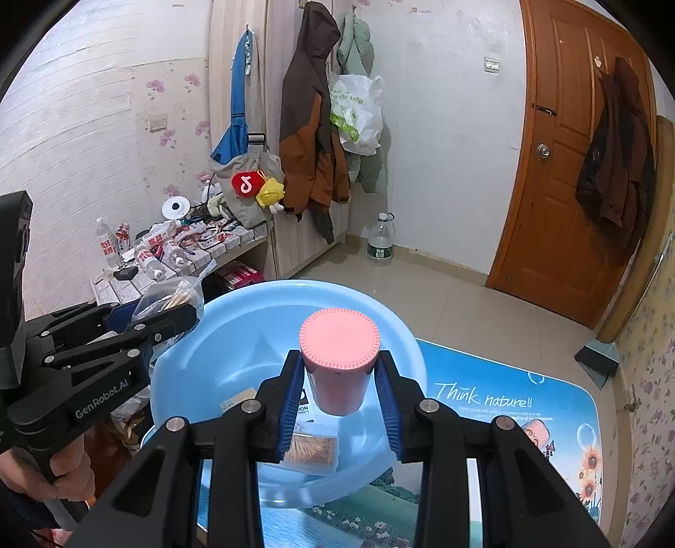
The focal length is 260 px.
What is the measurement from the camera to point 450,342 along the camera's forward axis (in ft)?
3.598

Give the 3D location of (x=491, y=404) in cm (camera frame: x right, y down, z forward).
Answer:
(20.3, 15.3, 27.2)

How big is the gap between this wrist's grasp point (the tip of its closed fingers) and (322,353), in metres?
0.028

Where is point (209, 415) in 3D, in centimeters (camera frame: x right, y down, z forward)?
(-14.2, 14.1, 23.6)

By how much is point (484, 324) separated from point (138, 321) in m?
1.388

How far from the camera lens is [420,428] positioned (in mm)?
71

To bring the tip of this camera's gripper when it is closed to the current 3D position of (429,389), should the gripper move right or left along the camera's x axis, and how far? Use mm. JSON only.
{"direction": "right", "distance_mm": 117}

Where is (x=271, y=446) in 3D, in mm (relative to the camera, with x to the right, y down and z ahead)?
(-20, 47, 65)

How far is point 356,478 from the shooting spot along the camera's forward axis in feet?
0.442

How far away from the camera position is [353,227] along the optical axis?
175.5cm

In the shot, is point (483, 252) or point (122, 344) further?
point (483, 252)

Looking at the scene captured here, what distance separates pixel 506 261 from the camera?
128.6 cm

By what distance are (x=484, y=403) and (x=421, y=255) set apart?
1392mm

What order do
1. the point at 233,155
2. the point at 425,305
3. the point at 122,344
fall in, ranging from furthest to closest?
the point at 425,305 > the point at 233,155 > the point at 122,344

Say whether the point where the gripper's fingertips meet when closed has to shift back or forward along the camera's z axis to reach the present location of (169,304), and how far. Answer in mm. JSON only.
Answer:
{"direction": "forward", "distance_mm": 32}

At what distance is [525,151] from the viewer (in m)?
0.925

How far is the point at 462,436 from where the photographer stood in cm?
6.0

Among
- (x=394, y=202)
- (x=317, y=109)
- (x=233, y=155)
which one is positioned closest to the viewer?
(x=317, y=109)

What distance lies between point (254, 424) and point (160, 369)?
0.193 metres

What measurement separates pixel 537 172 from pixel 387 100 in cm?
91.7

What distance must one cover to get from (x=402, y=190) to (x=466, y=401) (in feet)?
4.545

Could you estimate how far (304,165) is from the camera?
939mm

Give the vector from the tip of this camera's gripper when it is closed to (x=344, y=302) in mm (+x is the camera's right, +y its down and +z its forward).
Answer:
(7, -20, 177)

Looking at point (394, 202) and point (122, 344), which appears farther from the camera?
point (394, 202)

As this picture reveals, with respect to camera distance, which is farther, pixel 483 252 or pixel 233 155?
pixel 483 252

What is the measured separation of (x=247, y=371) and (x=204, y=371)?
6.4 cm

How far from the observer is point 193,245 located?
2.898 ft
